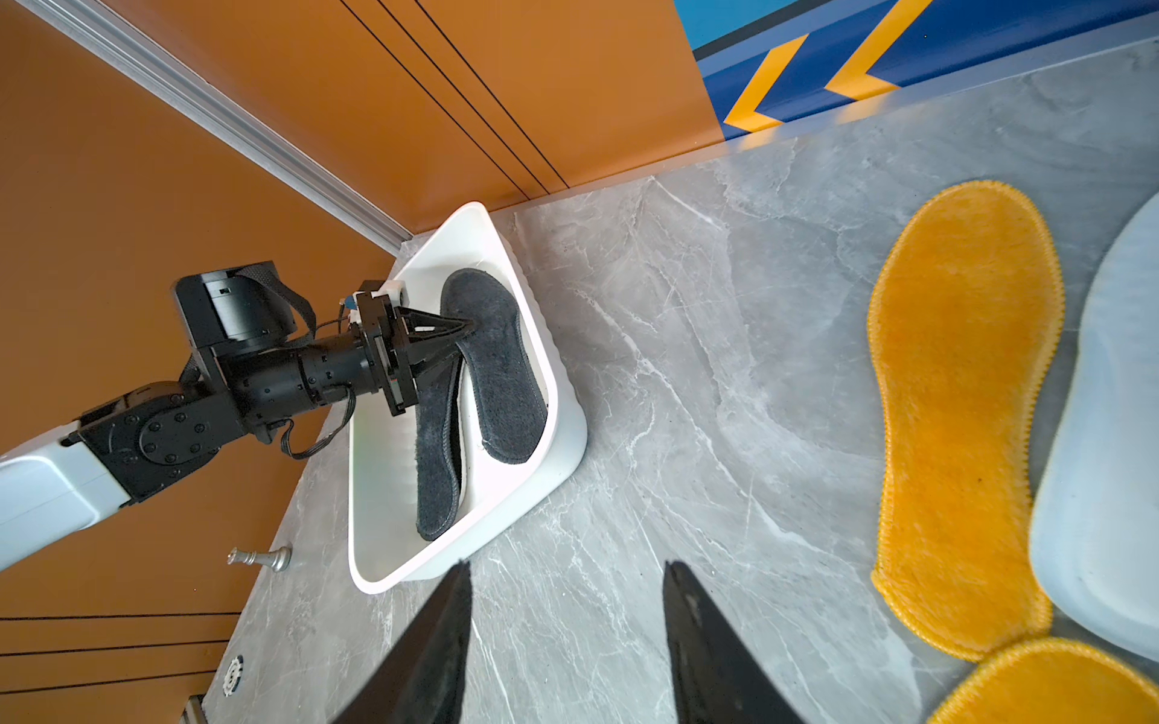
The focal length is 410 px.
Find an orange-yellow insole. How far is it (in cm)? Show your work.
Pixel: (967, 292)
Endpoints: (951, 654), (971, 182)
Span in the image = sqrt((971 - 951)^2 + (654 - 182)^2) = 472 px
Actual span ≈ 24.6 cm
Depth = focal length * actual span / span in the image = 410 * 24.6 / 472 = 21.4 cm
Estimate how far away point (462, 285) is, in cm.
49.3
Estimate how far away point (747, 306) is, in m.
0.31
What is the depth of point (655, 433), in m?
0.32
